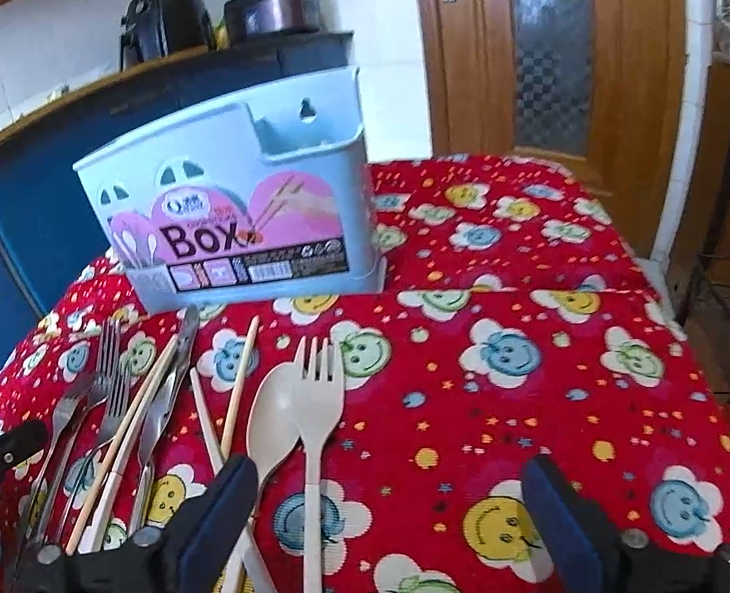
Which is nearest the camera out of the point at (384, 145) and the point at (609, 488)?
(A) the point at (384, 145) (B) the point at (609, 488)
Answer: B
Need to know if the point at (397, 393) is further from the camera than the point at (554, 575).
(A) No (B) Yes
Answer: B
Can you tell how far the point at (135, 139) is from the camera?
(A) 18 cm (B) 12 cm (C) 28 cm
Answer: A
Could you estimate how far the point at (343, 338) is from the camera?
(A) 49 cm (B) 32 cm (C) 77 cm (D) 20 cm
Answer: D
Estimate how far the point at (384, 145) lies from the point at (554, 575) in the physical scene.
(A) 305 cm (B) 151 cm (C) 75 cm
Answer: B
